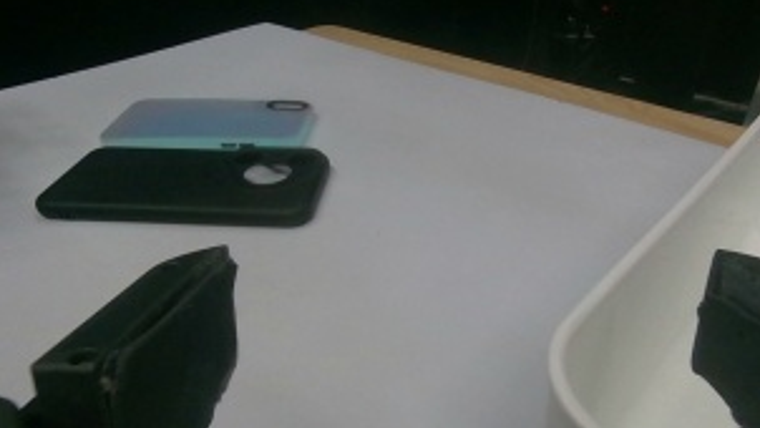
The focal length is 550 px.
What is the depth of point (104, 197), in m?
0.316
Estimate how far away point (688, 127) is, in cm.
45.2
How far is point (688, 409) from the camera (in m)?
0.205
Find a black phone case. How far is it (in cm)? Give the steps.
Pixel: (129, 185)
Edges: (54, 184), (323, 188)
Apparent size = sqrt((323 - 54)^2 + (188 - 184)^2) = 269 px
Actual size ≈ 16.4 cm
Depth = focal length * actual size / apparent size = 550 * 16.4 / 269 = 33.5 cm
